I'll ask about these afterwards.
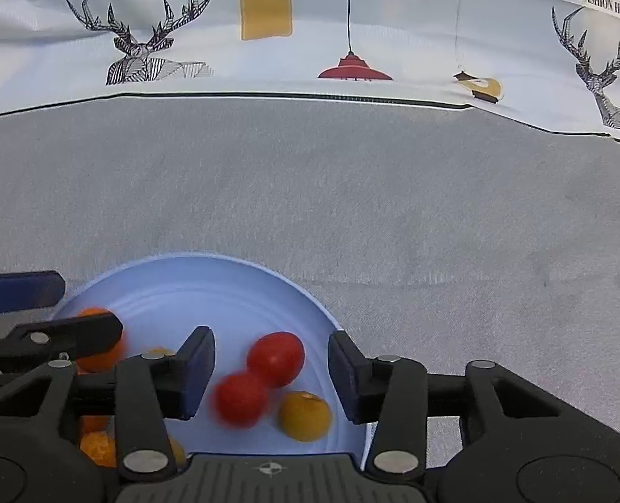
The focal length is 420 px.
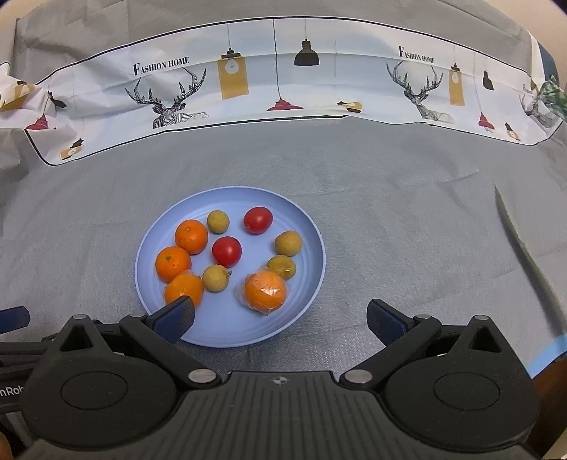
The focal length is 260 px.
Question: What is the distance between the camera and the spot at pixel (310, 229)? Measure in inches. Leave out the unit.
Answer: 11.3

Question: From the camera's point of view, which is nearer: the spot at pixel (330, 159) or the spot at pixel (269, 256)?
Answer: spot at pixel (269, 256)

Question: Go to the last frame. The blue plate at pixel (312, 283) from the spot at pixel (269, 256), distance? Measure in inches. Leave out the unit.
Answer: 2.4

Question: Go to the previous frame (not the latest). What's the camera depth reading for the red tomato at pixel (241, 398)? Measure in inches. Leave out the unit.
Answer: 8.1

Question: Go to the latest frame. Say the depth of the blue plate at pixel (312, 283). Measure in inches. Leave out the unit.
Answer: 10.0

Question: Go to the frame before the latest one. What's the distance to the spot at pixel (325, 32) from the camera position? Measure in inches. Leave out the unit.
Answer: 18.1

